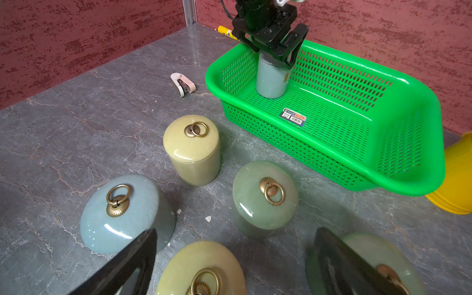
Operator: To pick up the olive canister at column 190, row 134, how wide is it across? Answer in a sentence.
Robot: A gripper closing on the olive canister at column 190, row 134 needs an opening of about 7.1 cm.
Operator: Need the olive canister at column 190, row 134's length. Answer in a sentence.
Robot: Based on the photo, the length of the olive canister at column 190, row 134 is estimated at 10.9 cm.
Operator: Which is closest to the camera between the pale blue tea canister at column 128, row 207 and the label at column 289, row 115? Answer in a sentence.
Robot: Of the pale blue tea canister at column 128, row 207 and the label at column 289, row 115, nearest the camera position is the pale blue tea canister.
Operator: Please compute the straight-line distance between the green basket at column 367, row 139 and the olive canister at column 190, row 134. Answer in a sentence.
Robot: The direct distance between the green basket at column 367, row 139 and the olive canister at column 190, row 134 works out to 36.8 cm.
